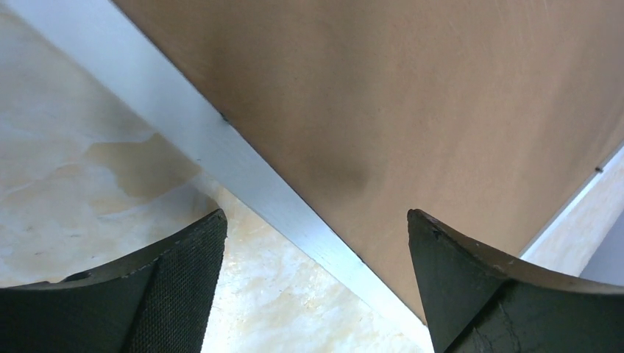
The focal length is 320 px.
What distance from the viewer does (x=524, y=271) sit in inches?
3.07

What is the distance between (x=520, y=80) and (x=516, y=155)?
0.237 feet

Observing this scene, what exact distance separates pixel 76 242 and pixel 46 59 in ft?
0.22

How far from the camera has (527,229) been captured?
0.36m

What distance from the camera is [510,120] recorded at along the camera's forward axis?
230 millimetres

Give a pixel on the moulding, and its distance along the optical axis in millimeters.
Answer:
(243, 176), 146 millimeters

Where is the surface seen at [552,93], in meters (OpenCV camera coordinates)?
(0.182, -0.064, 0.243)

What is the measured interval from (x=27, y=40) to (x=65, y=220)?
0.06 meters

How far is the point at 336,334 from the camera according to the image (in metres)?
0.25

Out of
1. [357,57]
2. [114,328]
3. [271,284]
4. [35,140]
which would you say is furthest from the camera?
[271,284]

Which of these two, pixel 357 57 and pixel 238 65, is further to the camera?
pixel 357 57

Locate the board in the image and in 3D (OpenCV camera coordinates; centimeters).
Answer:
(412, 95), at (5.1, -4.3, 16.9)

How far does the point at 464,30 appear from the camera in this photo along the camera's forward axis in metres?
0.17

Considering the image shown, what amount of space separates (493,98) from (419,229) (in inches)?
5.01

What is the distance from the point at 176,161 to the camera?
0.425 feet

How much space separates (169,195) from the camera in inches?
5.29

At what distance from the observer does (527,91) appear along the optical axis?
224 mm

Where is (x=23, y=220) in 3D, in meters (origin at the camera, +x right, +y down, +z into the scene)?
(-0.104, 0.015, 0.111)

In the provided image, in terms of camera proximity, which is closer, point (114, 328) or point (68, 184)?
point (114, 328)
